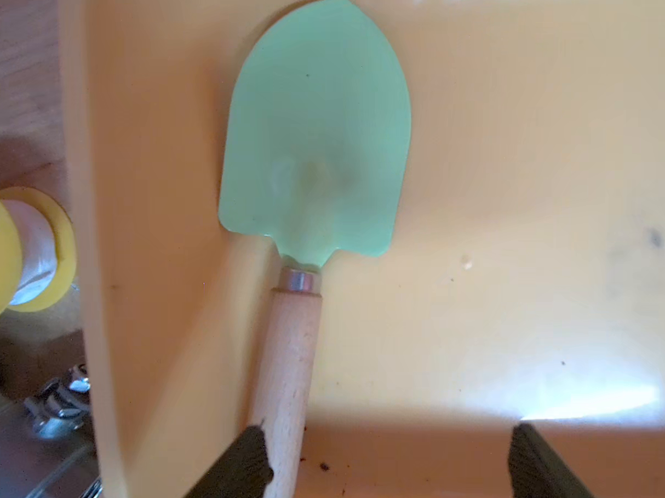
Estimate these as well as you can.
I need to know whether the pale green shovel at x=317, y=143 is less than 0.042 metres from the hand's fingertips. Reply YES or NO. NO
